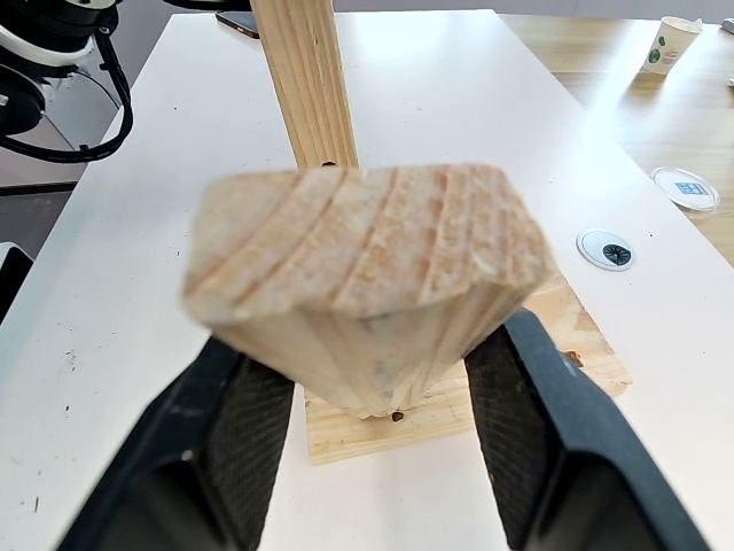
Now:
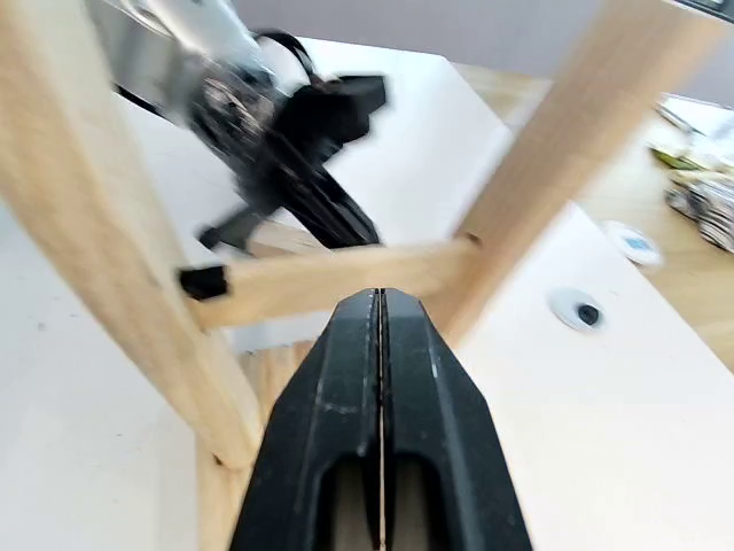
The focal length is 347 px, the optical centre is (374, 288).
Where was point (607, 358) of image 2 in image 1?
[628, 294]
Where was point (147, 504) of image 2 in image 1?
hidden
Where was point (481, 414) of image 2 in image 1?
on the gripper
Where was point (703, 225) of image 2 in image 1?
out of view
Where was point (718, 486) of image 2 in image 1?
out of view
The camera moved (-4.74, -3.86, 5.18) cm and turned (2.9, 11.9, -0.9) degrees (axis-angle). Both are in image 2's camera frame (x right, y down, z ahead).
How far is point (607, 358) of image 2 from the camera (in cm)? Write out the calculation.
Same point in image 1: (628, 294)
Lens distortion: small
Without the rotation = (628, 294) rotated by (-2.9, -11.9, 0.9) degrees = (531, 313)
Parallax in x = 531 - 607 = -76 px
Pixels from centre = 531 - 374 = 157 px
Depth = (focal length × move right - pixels from centre × move ahead) / parallax = (347 × (-4.74) - 157 × 5.18) / (-76) = (-1644.78 - 813.26) / (-76) = -2458.04 / (-76) = 32.3 cm
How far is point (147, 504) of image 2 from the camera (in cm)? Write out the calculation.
Same point in image 1: hidden, so can't triangulate
Depth ≈ 18.8 cm
